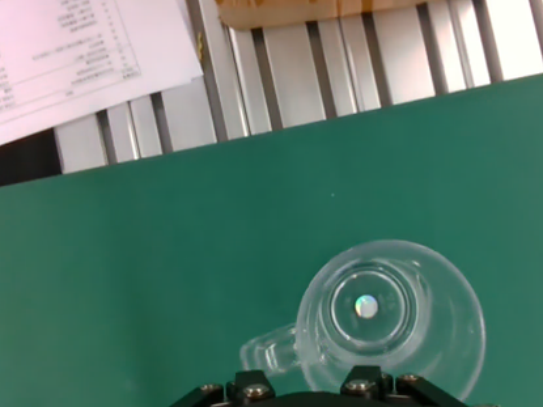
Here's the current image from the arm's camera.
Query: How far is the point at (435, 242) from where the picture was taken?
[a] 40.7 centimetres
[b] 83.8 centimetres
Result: [a]
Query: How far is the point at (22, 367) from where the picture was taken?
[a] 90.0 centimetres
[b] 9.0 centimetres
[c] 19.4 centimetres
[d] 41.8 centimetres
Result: [d]
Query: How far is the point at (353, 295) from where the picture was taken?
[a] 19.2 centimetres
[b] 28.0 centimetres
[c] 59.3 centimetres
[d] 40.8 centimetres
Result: [d]
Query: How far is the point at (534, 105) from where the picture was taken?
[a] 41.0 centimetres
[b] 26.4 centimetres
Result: [a]
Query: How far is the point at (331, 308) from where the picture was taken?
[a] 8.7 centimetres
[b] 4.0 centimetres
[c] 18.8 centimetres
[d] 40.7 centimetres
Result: [d]
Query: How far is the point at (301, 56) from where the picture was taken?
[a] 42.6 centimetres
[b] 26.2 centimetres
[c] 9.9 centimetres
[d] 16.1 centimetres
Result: [a]
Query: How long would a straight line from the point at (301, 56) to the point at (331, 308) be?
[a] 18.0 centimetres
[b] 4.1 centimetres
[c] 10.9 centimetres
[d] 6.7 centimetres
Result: [a]
